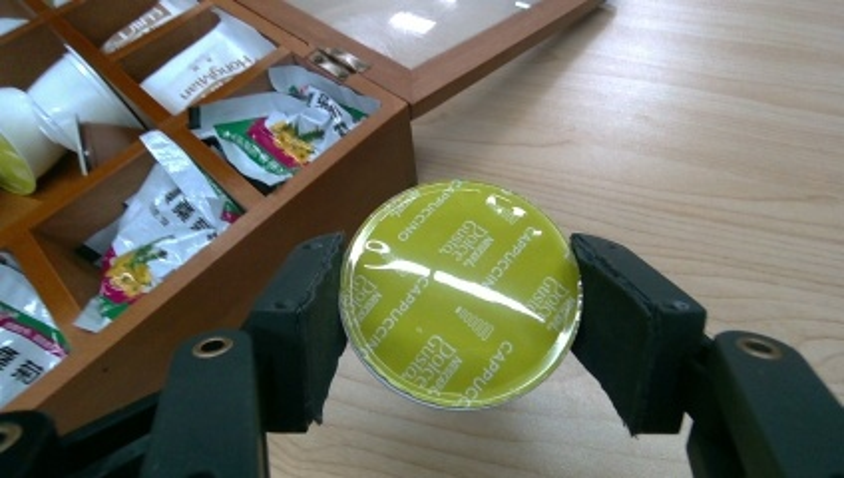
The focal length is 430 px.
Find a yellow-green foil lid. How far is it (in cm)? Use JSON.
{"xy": [460, 277], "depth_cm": 8.2}
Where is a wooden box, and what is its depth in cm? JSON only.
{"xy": [112, 369], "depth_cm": 12.9}
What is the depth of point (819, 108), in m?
0.214
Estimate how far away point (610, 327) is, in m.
0.078
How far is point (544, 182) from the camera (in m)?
0.205
